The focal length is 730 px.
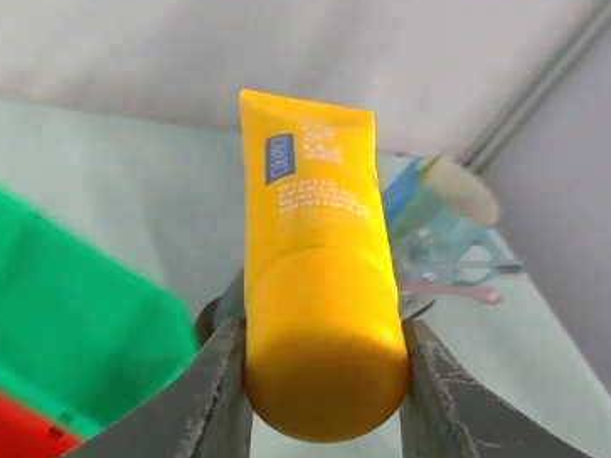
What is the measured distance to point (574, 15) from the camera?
89.5 centimetres

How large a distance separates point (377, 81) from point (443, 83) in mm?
99

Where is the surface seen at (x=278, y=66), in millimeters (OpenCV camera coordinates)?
(-27, -168, 756)

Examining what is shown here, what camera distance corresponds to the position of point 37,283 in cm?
48.2

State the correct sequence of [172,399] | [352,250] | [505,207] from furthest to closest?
[505,207], [352,250], [172,399]

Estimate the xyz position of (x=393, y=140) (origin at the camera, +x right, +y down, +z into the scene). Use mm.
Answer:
(113, -112, 923)

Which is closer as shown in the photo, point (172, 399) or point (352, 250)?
point (172, 399)

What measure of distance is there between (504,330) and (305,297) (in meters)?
0.699

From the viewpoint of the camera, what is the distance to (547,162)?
0.961m

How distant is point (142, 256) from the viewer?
598 millimetres

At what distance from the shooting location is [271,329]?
0.129m

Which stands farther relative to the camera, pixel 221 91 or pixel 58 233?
pixel 221 91

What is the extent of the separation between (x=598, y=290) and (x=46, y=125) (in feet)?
2.195

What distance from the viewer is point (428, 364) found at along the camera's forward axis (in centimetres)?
11.3

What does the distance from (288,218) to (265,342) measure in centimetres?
3.0

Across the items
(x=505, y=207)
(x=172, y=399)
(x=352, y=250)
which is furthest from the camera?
(x=505, y=207)

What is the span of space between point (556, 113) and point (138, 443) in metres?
0.953

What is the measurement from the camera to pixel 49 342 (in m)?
0.494

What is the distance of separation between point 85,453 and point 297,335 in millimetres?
51

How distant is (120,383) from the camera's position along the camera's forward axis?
49.8cm

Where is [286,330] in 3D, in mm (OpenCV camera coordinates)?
(-3, 18, 126)

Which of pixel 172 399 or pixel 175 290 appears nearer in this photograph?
pixel 172 399

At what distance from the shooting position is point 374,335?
0.125 m
